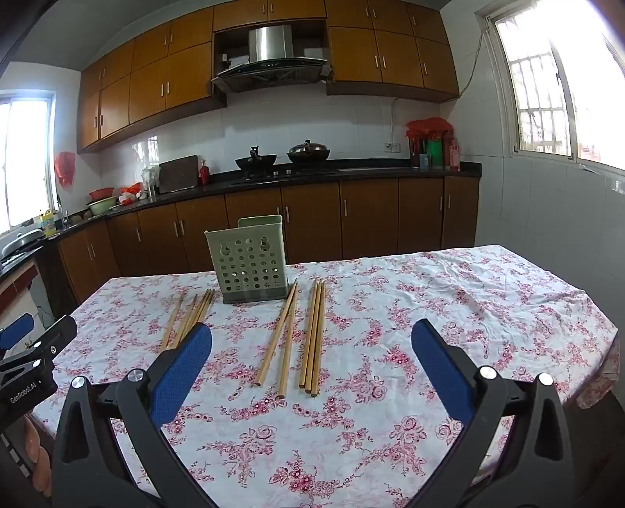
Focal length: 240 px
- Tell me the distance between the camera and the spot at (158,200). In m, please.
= 1.42
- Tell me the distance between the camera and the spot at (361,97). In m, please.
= 1.73
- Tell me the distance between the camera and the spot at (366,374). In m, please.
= 0.25
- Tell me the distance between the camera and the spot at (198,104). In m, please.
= 1.45
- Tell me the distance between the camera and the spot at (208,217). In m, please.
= 1.48
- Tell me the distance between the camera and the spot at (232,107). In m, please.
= 1.70
